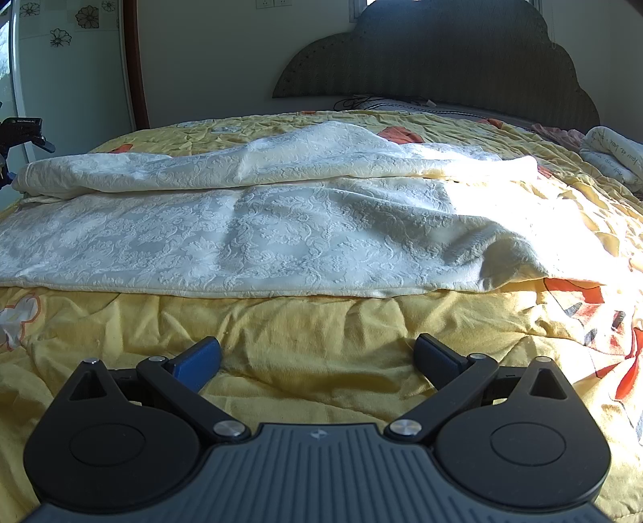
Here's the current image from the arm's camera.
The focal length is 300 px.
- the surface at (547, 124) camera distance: 49.4 inches
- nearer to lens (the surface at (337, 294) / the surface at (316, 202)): the surface at (337, 294)
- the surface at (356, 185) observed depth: 11.6 inches
